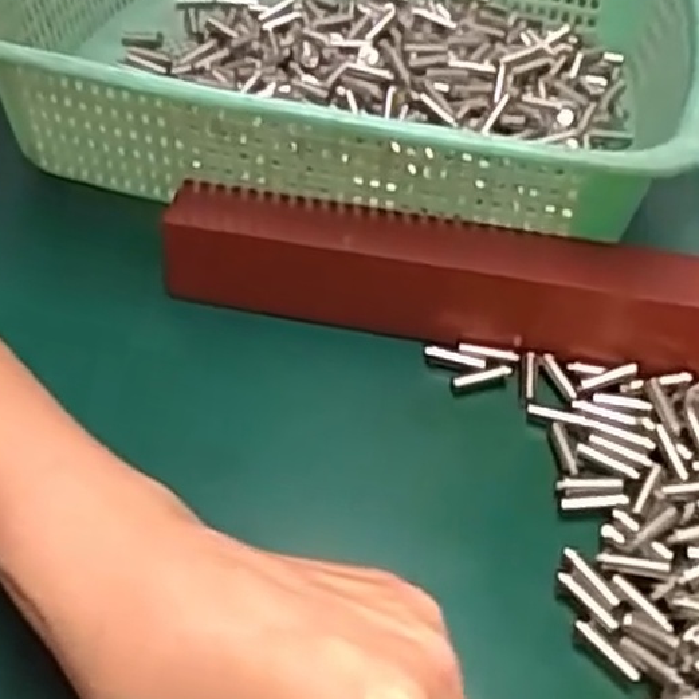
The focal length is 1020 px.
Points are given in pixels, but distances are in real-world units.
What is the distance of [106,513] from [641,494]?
17.2cm

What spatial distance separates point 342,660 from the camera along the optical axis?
0.709 feet

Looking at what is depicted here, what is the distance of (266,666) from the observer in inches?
8.40

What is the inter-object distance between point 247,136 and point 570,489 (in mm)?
161

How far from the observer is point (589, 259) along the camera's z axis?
35.2cm

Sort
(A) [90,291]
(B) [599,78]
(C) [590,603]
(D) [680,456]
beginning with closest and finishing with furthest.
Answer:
(C) [590,603], (D) [680,456], (A) [90,291], (B) [599,78]

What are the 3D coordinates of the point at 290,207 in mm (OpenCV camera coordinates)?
(-22, -52, 370)

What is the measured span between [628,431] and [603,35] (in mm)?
233

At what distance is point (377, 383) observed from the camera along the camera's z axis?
14.77 inches

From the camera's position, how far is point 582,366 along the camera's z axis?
363 mm

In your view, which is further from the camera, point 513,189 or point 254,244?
point 513,189

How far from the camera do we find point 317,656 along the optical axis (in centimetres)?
21.6

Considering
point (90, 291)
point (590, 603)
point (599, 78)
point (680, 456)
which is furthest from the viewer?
point (599, 78)

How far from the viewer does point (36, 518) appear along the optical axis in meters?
0.239

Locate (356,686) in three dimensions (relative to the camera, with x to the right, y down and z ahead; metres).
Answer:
(0.001, 0.068, 0.211)

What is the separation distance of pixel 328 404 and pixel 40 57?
0.158 m

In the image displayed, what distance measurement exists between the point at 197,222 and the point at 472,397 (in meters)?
0.115

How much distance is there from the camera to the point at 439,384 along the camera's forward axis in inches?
14.61

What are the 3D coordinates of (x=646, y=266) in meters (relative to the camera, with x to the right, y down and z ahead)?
(0.101, -0.029, 0.350)

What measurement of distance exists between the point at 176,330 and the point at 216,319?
0.016m

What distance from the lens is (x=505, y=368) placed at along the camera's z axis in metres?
0.363

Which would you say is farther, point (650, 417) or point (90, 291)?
point (90, 291)
